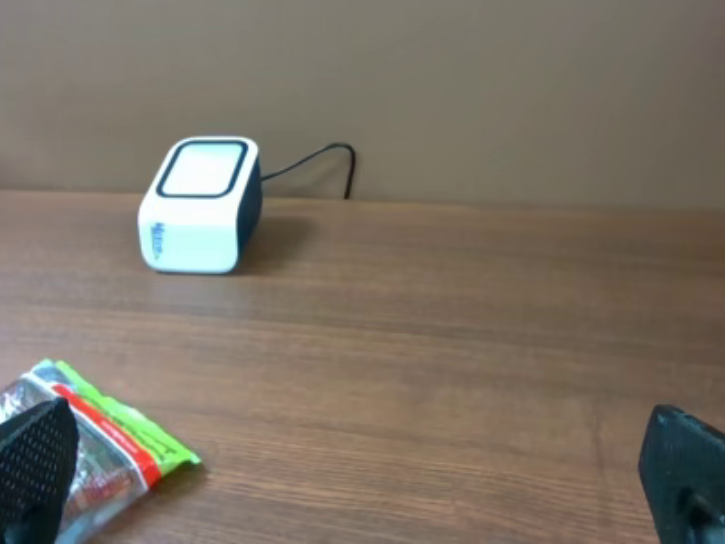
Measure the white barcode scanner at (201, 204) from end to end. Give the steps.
Physical size: about 10.5 cm
Edge pixels: (142, 204), (261, 204)
Size in the image = 261 - 142 = 119 px
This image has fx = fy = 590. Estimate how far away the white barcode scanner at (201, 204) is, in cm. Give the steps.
Distance from the camera = focal length * physical size / size in the image = 590 * 10.5 / 119 = 52.1 cm
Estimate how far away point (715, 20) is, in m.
0.511
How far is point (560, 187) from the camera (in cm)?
60.3
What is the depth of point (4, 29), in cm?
63.6
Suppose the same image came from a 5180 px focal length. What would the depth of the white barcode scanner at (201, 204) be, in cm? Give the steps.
Distance from the camera = focal length * physical size / size in the image = 5180 * 10.5 / 119 = 457.1 cm
